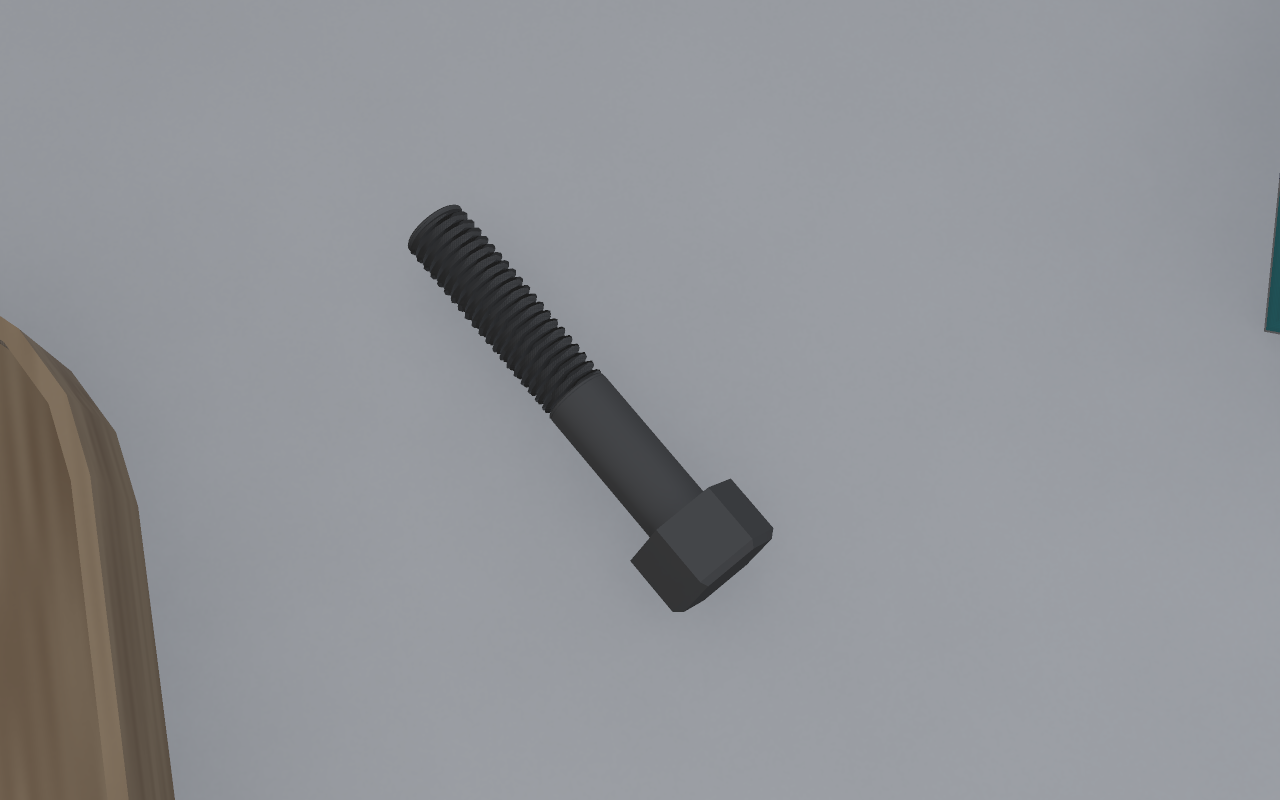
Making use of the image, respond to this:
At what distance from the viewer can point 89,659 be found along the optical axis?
8.71 inches

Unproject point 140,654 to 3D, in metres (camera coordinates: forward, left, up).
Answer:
(0.217, 0.067, -0.034)

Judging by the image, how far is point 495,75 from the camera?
24.7cm

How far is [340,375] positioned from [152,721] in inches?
2.15

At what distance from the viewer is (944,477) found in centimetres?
23.1

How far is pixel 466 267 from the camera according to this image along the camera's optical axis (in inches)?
8.92

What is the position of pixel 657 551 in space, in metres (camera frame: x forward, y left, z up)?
(0.215, -0.002, -0.020)

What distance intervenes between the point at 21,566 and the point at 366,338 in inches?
2.25

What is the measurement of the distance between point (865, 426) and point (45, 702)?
0.120 m

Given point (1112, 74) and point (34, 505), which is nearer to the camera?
point (34, 505)

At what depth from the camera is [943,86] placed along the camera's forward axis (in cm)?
24.7

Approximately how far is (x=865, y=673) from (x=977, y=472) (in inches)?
1.31

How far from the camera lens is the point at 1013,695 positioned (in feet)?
0.733

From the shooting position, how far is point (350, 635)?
225 millimetres

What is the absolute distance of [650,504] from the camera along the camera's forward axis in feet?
0.715

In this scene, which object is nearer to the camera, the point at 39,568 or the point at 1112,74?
the point at 39,568

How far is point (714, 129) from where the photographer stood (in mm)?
245

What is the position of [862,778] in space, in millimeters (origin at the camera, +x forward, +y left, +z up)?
(220, -30, -52)

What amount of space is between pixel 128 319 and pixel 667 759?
10.1 centimetres

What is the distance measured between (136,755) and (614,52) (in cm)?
12.3
